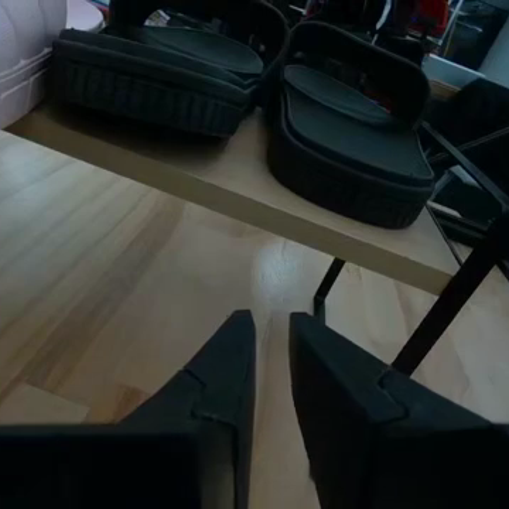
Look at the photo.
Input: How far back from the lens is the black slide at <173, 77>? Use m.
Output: About 0.203 m.
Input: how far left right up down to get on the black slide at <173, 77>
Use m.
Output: Left: 0.036 m and up: 0.062 m.
